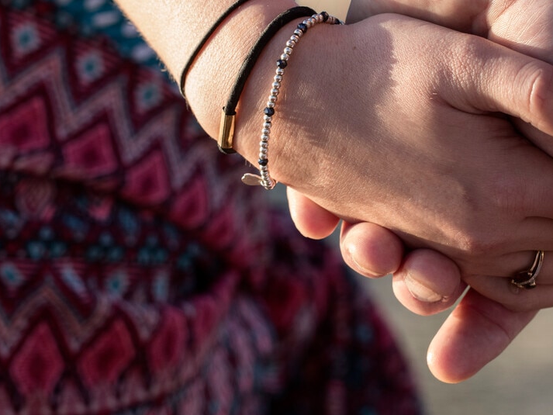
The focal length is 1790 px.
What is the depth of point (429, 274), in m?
0.520
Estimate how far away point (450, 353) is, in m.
0.537
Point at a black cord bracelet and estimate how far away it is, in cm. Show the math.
Location: (246, 74)
Opposite edges: (216, 145), (295, 6)
Size in the image = sqrt((295 - 216)**2 + (145 - 6)**2) = 160 px
True size ~ 4.5 cm
Distance = focal length * true size / size in the image = 1790 * 4.5 / 160 = 50.3 cm
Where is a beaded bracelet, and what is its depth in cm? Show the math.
Location: (272, 100)
Opposite edges: (251, 184), (313, 14)
Size in the image = sqrt((313 - 251)**2 + (184 - 14)**2) = 181 px
True size ~ 5.3 cm
Distance = focal length * true size / size in the image = 1790 * 5.3 / 181 = 52.4 cm
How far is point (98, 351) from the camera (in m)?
0.611
